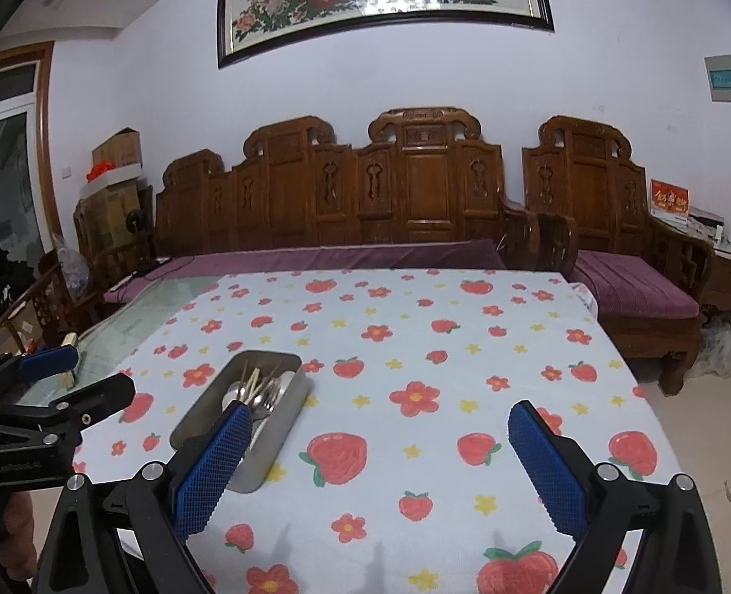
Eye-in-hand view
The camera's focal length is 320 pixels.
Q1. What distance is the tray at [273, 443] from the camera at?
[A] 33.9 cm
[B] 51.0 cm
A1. A

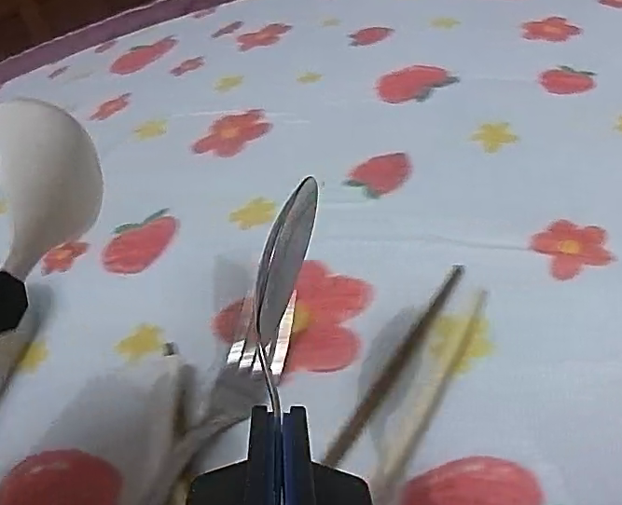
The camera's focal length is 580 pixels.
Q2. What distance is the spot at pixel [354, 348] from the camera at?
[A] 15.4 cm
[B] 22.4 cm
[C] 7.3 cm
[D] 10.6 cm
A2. B

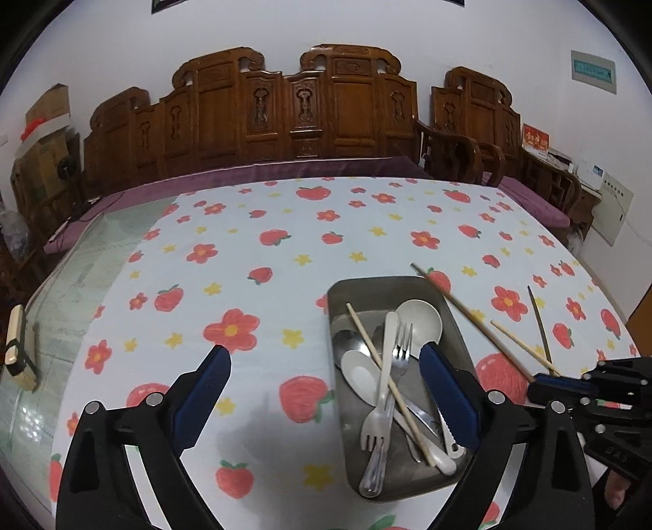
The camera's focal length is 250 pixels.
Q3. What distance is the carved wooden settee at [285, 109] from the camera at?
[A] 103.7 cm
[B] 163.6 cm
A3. A

